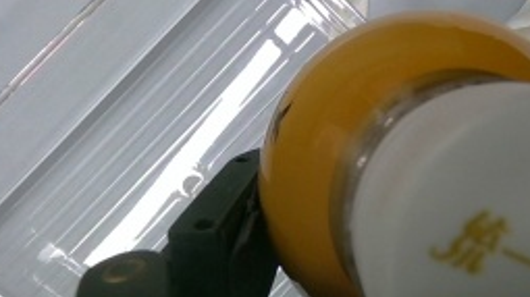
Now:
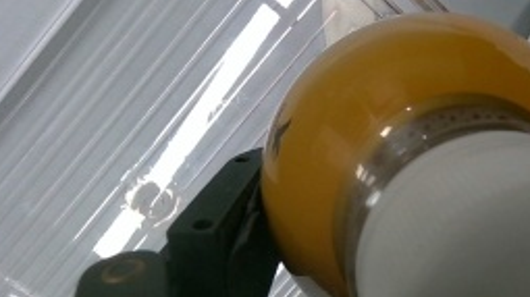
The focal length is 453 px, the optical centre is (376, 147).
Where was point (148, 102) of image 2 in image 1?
[180, 106]
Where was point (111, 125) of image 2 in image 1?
[149, 121]
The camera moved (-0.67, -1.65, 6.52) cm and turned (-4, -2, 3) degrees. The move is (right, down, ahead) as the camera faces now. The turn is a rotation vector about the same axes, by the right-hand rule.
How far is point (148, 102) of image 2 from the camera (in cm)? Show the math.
Same point in image 1: (180, 106)
Lens distortion: small
Corrected for the turn = (180, 106) rotated by (4, 2, -3) degrees = (194, 85)
Disparity in x = 194 - 148 = 46 px
Pixels from centre = 194 - 376 = -182 px
Depth = (focal length · move right - pixels from centre · move ahead) / disparity = (453 · (-0.67) - (-182) · 6.52) / 46 = (-303.51 - (-1186.64)) / 46 = 883.13 / 46 = 19.2 cm
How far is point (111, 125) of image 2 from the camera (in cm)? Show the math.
Same point in image 1: (149, 121)
Lens distortion: small
Corrected for the turn = (149, 121) rotated by (4, 2, -3) degrees = (165, 101)
Disparity in x = 165 - 111 = 54 px
Pixels from centre = 165 - 376 = -211 px
Depth = (focal length · move right - pixels from centre · move ahead) / disparity = (453 · (-0.67) - (-211) · 6.52) / 54 = (-303.51 - (-1375.72)) / 54 = 1072.21 / 54 = 19.9 cm
